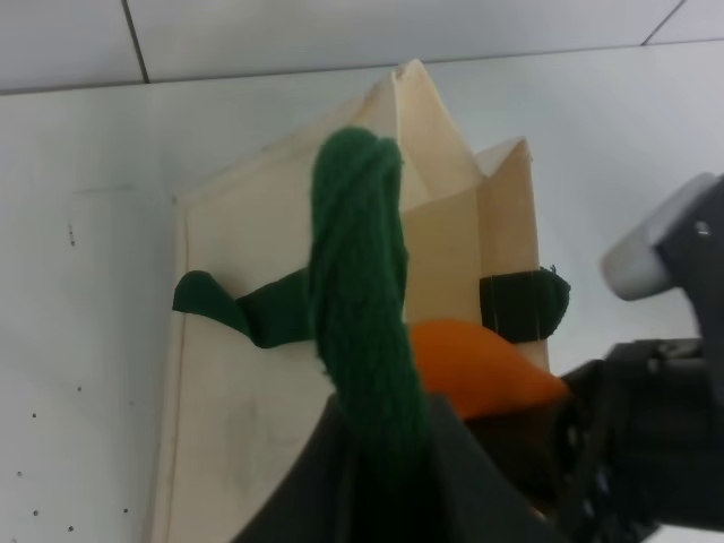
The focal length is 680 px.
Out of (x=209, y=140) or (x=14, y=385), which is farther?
(x=209, y=140)

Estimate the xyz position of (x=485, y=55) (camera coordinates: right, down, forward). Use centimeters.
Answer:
(9.3, -17.3, 54.4)

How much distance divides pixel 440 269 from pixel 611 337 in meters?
0.145

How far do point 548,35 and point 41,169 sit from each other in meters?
0.383

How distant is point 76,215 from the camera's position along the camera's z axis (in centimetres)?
47.1

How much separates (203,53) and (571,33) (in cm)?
28.0

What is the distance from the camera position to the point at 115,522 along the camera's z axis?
435 millimetres

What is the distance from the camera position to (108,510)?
43.6 cm

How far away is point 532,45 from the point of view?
21.35 inches

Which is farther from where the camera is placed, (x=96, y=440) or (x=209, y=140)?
(x=209, y=140)

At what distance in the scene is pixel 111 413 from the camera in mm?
448

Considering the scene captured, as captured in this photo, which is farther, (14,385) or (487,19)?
(487,19)

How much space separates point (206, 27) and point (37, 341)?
233 mm

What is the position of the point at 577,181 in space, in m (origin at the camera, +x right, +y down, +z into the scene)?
(0.162, -0.073, 0.535)

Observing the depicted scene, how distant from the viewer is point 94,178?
47.8 cm

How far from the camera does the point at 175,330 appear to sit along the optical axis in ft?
1.508

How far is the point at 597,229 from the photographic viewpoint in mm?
529

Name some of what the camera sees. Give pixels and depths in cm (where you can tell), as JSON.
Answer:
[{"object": "handle", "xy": [360, 294]}, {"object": "bag", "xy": [261, 375], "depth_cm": 45.1}]
